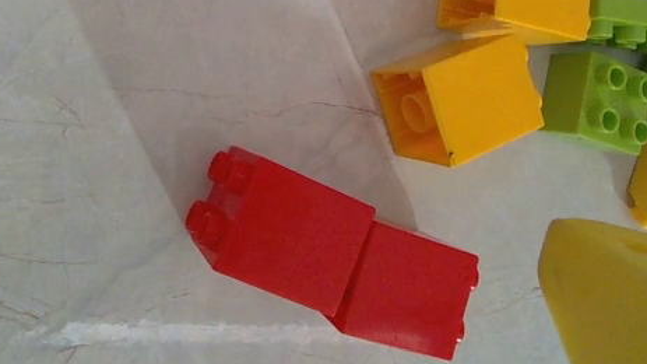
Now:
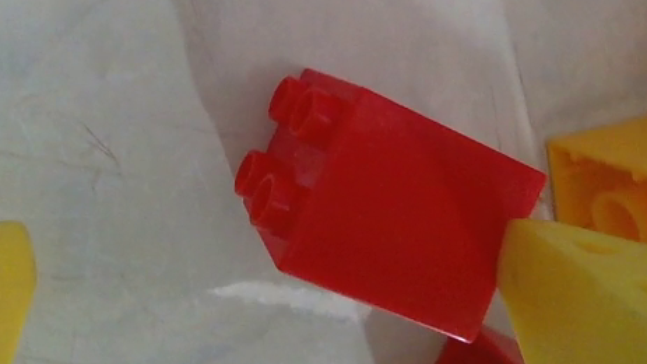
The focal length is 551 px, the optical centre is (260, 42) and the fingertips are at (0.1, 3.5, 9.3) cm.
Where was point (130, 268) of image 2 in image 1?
[95, 189]
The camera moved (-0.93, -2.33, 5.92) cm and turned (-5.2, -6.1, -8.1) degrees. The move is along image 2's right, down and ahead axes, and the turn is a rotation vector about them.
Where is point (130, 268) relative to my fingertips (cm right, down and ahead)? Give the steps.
Match in image 1: (95, 189)
Lens distortion: small
With the camera's turn undone = (95, 189) rotated by (5.2, 6.1, 8.1) degrees = (145, 114)
Shift in y = 114 - 268 = -154 px
Pixels from centre = 114 - 42 = 72 px
Depth = (focal length * move down - pixels from centre * move ahead) / shift = (551 * (-2.33) - 72 * 5.92) / (-154) = (-1283.83 - 426.24) / (-154) = -1710.07 / (-154) = 11.1 cm
Right of the camera = (x - centre x) * depth / focal length = (130 - 260) * 11.1 / 551 = -2.6 cm
Down from the camera = (y - centre y) * depth / focal length = (268 - 42) * 11.1 / 551 = 4.6 cm
From the fingertips = (right, down, depth) - fingertips = (-2.6, 4.6, 11.1) - (0.1, 3.5, 9.3) = (-2.7, 1.1, 1.8) cm
Would closing now pinch that exact spot? maybe
